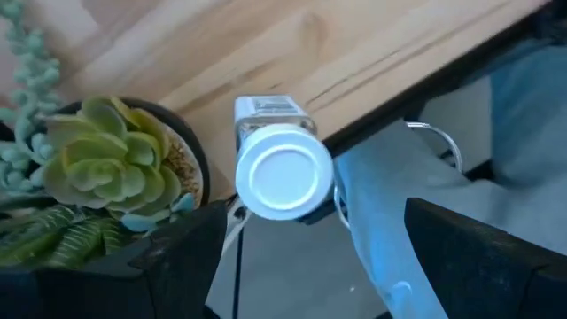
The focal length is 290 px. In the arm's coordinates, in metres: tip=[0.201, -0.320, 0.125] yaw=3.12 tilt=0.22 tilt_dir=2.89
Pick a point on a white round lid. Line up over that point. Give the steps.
White round lid: at (284, 167)
Where the gripper would land: (297, 185)
Offset right in the picture ~ -0.005 m
Offset up in the picture ~ 0.010 m
Picture right, in the arm's axes = (cos(yaw), sin(yaw)) = (cos(3.12), sin(3.12)) = (-1.000, 0.022)
Picture up, in the arm's axes = (-sin(yaw), cos(yaw)) = (-0.022, -1.000)
Move = offset right * picture right + offset up * picture up = -0.005 * (-1.000, 0.022) + 0.010 * (-0.022, -1.000) = (0.005, -0.010) m
Target = tip + move = (0.201, -0.320) + (0.005, -0.010) = (0.206, -0.330) m
Distance to move = sqrt(0.005**2 + (-0.010)**2) = 0.011 m
Lined up before moving (within 0.02 m)? 0.011 < 0.02, so yes
